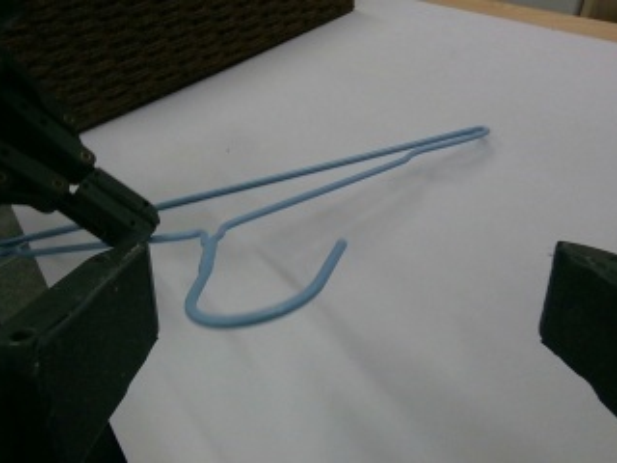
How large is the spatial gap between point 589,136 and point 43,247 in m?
0.389

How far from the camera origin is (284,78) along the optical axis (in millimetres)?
417

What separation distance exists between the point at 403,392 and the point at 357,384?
0.021 meters

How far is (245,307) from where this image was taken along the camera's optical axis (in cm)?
23.1

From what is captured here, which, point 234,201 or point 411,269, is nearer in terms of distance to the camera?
point 411,269

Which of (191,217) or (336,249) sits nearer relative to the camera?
(336,249)

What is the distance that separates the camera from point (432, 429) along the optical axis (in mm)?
175

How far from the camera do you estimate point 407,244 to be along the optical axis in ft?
0.812

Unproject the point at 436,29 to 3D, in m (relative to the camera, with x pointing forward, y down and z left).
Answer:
(0.449, -0.217, -0.138)

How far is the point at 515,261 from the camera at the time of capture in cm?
22.8

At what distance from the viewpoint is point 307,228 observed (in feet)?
0.876

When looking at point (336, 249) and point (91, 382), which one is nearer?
point (91, 382)

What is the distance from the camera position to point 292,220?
274mm

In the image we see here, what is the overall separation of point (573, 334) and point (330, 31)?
0.472 metres

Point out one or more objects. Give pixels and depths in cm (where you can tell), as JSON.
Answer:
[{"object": "hanger", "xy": [326, 172]}, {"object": "hook", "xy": [234, 319], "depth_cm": 22.7}]

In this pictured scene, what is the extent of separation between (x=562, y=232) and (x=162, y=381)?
9.12 inches

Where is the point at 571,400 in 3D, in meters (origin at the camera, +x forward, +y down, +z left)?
(0.175, 0.071, -0.111)

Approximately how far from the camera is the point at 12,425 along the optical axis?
5.9 centimetres
